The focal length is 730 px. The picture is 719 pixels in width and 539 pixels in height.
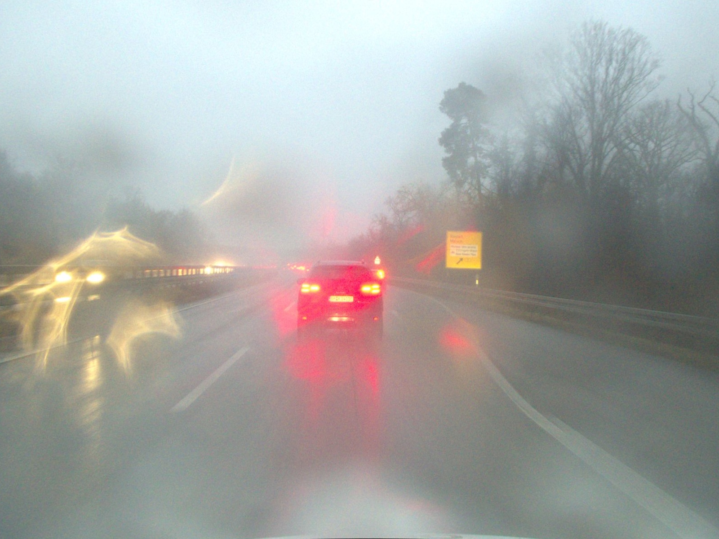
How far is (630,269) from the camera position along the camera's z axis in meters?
30.5

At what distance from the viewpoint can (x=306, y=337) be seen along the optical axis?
1405 centimetres

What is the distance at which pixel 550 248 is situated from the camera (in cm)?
4444

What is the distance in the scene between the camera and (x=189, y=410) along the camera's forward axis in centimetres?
799

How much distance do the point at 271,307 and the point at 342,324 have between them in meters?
1.42

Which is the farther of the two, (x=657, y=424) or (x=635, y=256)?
(x=635, y=256)

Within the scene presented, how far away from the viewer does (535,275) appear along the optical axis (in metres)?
44.5

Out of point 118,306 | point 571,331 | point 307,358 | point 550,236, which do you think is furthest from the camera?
point 550,236

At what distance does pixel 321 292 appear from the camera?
1412cm

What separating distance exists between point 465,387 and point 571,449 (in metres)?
38.8

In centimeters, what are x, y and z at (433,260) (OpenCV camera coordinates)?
(461, -56, 4533)

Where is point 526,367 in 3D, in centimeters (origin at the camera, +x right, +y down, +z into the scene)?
(1023, 569, 4433)

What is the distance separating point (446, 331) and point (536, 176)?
10.6 meters

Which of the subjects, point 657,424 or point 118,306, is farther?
point 118,306

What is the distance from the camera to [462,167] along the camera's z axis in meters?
44.9

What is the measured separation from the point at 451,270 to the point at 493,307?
3.36 m

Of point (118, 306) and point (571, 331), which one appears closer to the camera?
point (571, 331)

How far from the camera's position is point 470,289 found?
45.2m

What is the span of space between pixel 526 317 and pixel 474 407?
6.16 meters

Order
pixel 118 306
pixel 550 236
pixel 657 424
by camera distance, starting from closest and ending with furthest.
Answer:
pixel 657 424
pixel 118 306
pixel 550 236

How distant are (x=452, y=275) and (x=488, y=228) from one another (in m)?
3.51

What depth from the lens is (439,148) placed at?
44.9m

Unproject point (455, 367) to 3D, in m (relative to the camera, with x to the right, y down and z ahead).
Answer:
(5.99, 5.81, 44.95)
